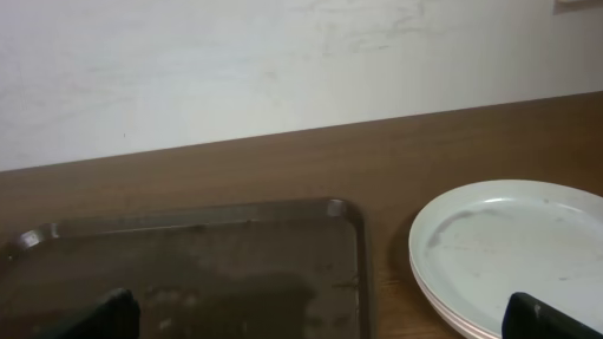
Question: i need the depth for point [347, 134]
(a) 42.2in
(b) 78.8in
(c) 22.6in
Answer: (c) 22.6in

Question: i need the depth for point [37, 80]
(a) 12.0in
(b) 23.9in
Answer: (b) 23.9in

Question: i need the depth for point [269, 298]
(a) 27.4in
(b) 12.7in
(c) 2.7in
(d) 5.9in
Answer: (b) 12.7in

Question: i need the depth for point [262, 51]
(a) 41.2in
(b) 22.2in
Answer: (b) 22.2in

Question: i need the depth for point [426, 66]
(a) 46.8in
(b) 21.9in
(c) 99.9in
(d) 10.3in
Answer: (b) 21.9in

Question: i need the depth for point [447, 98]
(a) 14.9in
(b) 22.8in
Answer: (b) 22.8in

